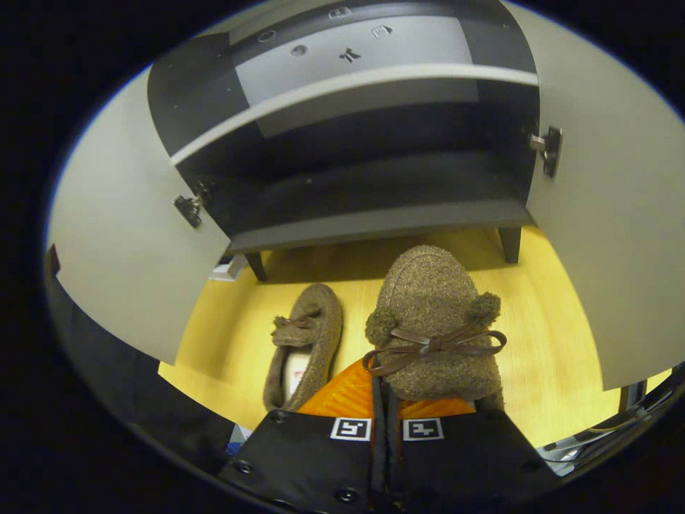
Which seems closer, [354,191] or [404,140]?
[354,191]

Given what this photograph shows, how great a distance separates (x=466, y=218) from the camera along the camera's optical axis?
0.777 feet

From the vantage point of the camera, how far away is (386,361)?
10.7 centimetres

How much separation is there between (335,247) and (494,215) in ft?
0.984

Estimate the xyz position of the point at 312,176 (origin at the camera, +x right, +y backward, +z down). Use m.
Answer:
(-0.073, -0.467, -0.198)

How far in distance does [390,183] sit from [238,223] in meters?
0.279

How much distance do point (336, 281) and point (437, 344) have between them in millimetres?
292

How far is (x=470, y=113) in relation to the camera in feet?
1.106

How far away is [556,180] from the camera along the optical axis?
126mm

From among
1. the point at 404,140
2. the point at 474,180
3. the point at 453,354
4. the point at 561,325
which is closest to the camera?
the point at 453,354

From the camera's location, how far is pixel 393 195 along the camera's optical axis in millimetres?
316

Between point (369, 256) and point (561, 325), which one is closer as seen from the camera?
point (561, 325)

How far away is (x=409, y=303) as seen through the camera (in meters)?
0.129

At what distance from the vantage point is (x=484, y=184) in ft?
0.902

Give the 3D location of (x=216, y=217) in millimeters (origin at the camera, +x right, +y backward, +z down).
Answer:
(-212, -329, -73)

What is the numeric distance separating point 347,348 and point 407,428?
0.248 metres

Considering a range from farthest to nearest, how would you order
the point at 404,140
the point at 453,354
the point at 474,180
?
the point at 404,140
the point at 474,180
the point at 453,354

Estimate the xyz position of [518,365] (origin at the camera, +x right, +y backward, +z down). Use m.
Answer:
(0.211, -0.186, 0.158)

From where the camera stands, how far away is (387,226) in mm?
271

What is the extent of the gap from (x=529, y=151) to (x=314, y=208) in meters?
0.320

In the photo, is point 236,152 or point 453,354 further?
point 236,152

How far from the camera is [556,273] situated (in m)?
0.244

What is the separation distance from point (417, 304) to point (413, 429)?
84 mm
